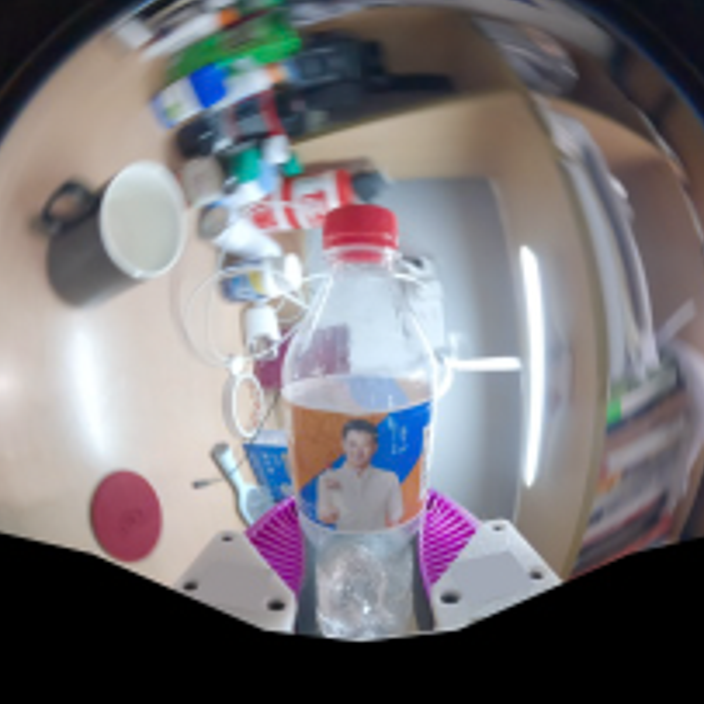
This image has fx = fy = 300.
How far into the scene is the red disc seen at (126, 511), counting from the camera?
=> 187 millimeters
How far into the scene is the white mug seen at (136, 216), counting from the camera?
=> 160 millimeters
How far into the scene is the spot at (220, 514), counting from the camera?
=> 341 millimeters
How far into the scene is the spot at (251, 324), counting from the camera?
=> 462 millimeters
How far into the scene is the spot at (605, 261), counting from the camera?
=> 243 millimeters
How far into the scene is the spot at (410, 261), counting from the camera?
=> 552 millimeters
